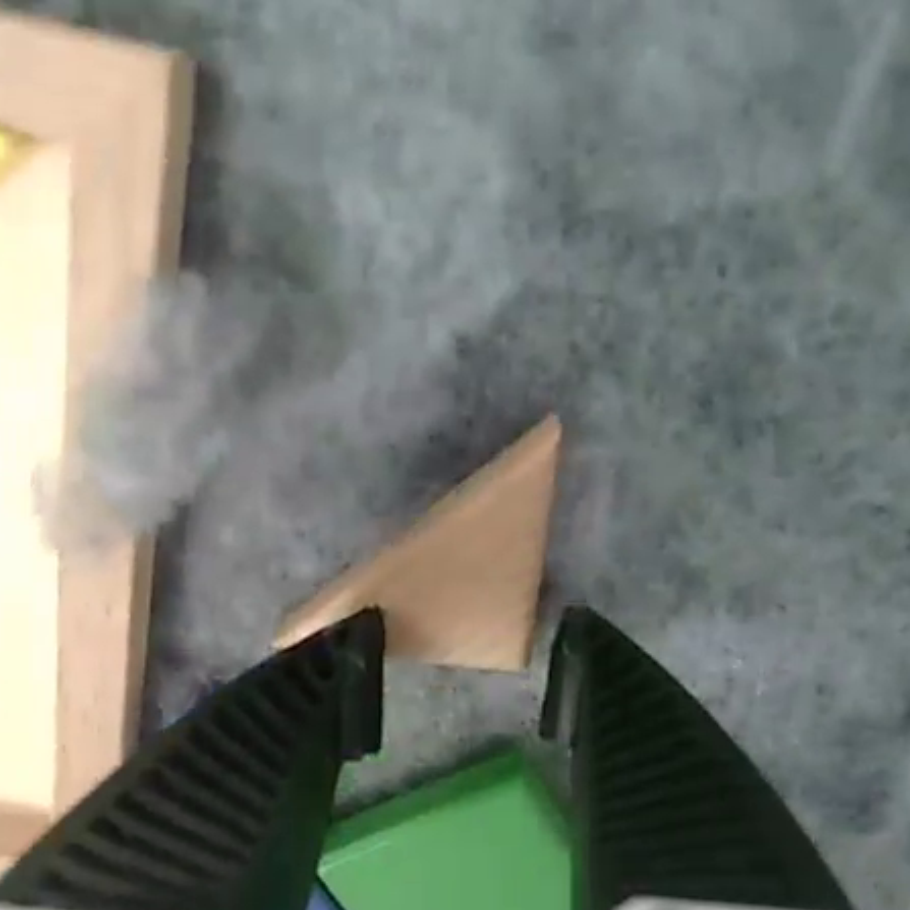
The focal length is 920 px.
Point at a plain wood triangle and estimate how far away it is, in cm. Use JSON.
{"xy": [475, 560], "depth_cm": 11.2}
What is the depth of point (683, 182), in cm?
10.1
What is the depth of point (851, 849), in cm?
14.0
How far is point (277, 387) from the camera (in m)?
0.112
